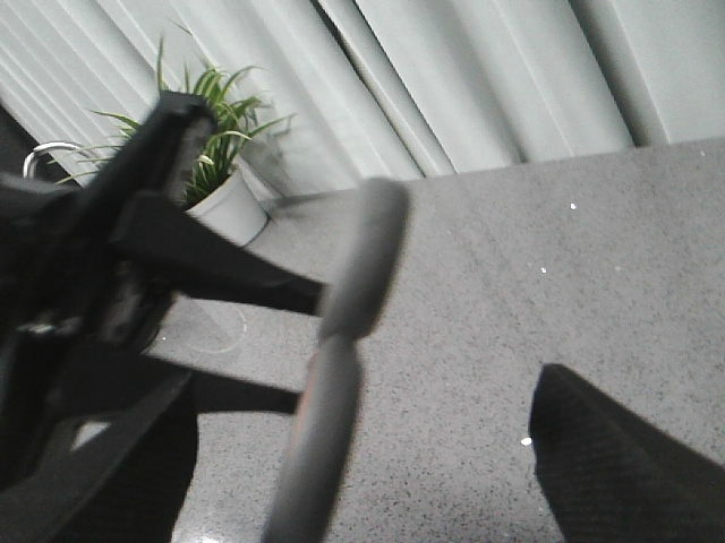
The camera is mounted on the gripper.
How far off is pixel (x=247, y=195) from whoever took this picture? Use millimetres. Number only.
1124
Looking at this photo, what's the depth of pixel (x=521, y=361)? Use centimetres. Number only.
49.1
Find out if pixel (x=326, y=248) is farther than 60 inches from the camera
nope
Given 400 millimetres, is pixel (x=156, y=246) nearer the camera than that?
yep
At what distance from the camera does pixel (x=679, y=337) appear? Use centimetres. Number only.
42.2
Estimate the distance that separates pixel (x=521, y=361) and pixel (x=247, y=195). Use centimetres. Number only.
77.0
